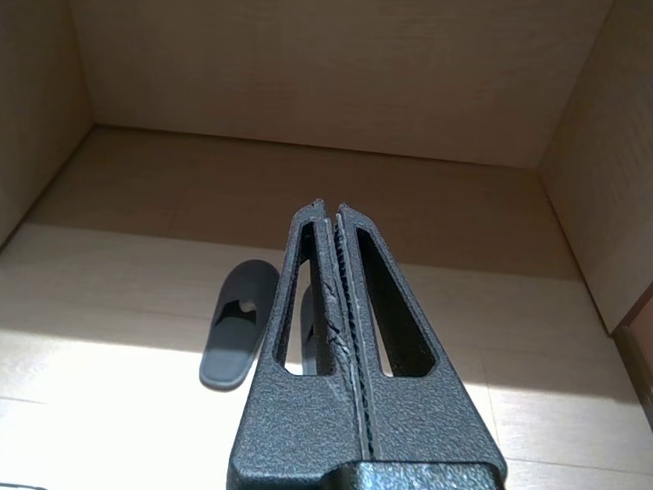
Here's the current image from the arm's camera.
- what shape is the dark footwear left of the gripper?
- it's a long, narrow oval with rounded ends.
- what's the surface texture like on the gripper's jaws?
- the jaws have a rough, grainy, speckled finish.
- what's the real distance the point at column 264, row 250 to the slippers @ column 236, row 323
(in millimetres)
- 201 millimeters
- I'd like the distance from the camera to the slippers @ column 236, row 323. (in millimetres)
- 867 millimeters
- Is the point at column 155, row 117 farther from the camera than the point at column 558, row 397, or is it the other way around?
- the point at column 155, row 117
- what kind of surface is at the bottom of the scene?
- a light wood-look floor
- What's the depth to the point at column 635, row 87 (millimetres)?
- 932 millimeters
